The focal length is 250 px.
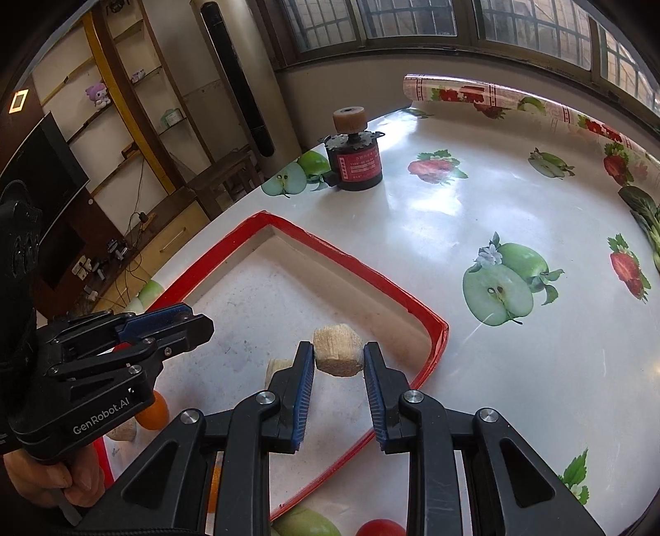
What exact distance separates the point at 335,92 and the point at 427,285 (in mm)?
1686

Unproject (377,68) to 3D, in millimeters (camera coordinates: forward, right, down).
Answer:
(1008, 226, -1187)

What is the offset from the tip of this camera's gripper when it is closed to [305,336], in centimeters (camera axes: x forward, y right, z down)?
(4.9, -2.3, 0.1)

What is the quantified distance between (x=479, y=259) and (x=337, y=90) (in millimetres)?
1661

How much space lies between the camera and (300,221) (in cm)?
26.3

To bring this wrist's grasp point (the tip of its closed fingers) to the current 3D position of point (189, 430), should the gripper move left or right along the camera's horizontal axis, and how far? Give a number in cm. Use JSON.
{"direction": "left", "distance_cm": 4.6}

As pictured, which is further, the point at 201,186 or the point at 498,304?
the point at 201,186

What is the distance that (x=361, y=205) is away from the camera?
258 mm

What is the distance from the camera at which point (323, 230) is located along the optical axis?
24.7cm

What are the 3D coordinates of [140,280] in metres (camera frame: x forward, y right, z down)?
(1.306, -1.292, -0.023)

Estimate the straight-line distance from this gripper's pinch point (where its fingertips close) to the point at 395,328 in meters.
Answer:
0.054

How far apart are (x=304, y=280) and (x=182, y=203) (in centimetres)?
167.0

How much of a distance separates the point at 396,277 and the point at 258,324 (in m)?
0.114

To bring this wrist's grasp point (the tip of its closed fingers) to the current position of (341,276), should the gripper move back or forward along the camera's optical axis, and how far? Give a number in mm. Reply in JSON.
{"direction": "forward", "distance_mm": 69}

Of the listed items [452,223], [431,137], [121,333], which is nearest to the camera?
[121,333]

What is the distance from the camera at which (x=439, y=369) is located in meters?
0.145

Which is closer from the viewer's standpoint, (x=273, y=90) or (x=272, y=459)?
(x=272, y=459)

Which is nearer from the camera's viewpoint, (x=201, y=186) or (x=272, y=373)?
(x=272, y=373)

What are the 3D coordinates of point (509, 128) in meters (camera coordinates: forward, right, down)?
(0.300, 0.298, -0.268)

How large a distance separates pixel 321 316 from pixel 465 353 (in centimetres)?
10.4

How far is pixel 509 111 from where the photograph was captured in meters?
0.288

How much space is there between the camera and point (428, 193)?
0.806 ft

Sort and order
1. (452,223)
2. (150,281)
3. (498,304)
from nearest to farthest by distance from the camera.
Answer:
(498,304) → (452,223) → (150,281)

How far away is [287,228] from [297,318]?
8.3 cm

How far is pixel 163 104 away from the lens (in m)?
1.145

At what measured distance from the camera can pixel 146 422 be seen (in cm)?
13.5

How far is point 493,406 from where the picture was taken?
0.121 meters
